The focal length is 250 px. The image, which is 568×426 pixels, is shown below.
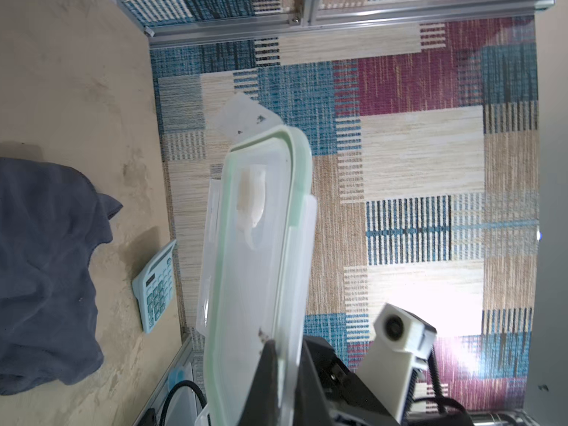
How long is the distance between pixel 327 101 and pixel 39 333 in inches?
24.60

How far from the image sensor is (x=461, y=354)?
676 millimetres

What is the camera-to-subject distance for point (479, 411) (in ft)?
2.291

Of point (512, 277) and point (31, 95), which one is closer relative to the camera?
point (31, 95)

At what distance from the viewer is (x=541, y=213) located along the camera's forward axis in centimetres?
61.6

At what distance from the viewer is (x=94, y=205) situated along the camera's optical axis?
0.315 m

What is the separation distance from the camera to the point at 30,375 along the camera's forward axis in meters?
0.255

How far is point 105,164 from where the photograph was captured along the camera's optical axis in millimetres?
406

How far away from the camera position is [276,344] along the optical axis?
0.087m

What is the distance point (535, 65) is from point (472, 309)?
0.579 meters

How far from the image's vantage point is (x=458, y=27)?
0.573 m

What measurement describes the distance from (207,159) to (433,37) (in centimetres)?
61.7

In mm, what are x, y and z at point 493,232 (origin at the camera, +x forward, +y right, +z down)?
(629, 535, 46)

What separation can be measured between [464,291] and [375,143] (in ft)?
1.441

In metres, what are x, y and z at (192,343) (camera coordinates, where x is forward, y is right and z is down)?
(0.697, -0.256, 0.340)

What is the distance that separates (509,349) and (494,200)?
0.389 m

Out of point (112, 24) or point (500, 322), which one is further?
point (500, 322)

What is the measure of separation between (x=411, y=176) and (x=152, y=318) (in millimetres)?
657

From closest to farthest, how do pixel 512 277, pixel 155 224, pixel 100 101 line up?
pixel 100 101 → pixel 155 224 → pixel 512 277

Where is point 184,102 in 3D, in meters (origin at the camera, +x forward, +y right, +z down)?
(0.630, -0.254, -0.264)

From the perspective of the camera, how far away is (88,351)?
1.008ft

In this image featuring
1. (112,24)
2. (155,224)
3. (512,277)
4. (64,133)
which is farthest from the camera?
(512,277)

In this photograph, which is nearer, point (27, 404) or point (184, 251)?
point (27, 404)
